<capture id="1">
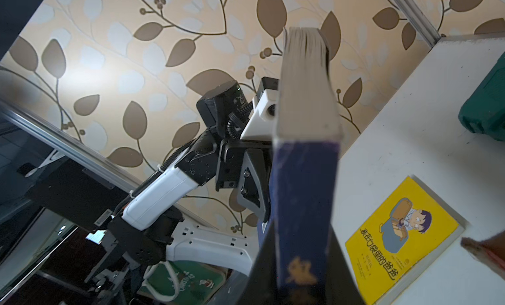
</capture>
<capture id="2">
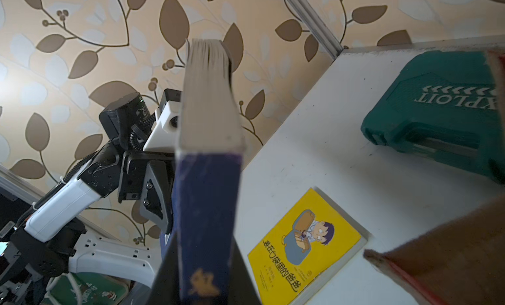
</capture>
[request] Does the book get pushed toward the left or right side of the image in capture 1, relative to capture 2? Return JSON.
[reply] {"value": "right"}
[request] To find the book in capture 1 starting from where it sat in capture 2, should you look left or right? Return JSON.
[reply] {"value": "right"}
